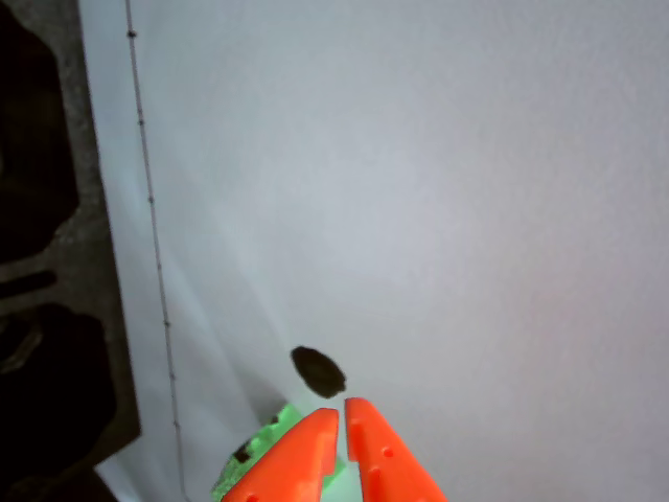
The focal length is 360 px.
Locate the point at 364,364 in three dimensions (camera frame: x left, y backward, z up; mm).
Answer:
(-12, -135, -40)

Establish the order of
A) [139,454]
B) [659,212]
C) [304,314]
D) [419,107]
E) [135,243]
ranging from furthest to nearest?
[139,454] → [135,243] → [304,314] → [419,107] → [659,212]

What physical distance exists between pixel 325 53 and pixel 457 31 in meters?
0.04

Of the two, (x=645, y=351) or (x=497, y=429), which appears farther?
(x=497, y=429)

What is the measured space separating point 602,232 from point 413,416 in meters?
0.08

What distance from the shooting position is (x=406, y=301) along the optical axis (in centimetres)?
11.8

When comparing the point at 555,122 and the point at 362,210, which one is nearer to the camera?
the point at 555,122

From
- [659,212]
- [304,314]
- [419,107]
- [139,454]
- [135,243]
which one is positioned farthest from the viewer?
[139,454]

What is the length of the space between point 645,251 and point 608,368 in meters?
0.03

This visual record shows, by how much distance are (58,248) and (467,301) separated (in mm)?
209

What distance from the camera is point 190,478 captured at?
0.24 meters

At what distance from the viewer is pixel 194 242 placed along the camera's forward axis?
0.18 metres

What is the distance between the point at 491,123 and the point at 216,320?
150 millimetres

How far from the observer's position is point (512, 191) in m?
0.09

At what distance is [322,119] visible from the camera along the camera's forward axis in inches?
4.65

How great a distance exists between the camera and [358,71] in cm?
10.6

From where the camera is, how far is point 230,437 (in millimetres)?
202

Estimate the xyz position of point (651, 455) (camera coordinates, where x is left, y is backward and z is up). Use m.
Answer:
(-0.078, -0.086, -0.049)

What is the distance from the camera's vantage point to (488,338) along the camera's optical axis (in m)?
0.10

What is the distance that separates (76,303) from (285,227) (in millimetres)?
150

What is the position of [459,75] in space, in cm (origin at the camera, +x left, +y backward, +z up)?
(-3.1, -9.0, 4.5)

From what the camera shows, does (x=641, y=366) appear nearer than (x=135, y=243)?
Yes

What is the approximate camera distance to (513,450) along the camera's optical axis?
10.9 centimetres
